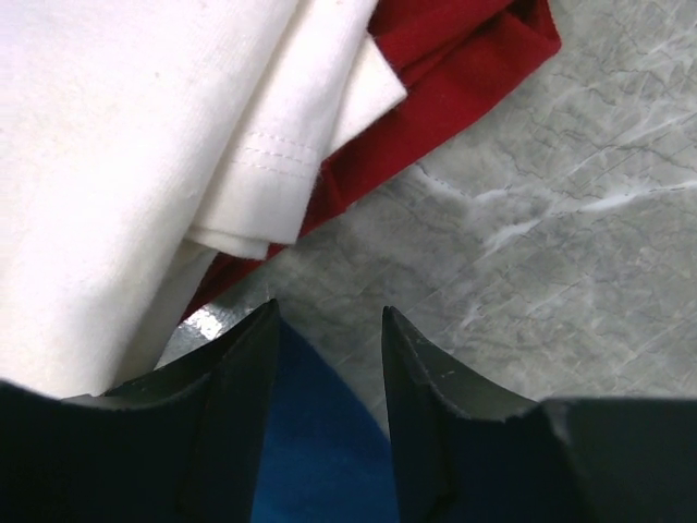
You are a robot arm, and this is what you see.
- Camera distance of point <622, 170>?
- 15.3cm.
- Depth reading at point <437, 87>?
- 11.7cm.
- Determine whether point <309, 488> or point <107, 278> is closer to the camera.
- Point <107, 278>.
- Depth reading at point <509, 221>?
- 15.4cm.
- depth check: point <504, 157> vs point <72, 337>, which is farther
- Point <504, 157>.
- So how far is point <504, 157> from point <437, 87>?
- 4.6cm.
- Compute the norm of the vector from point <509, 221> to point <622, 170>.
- 4.5cm.
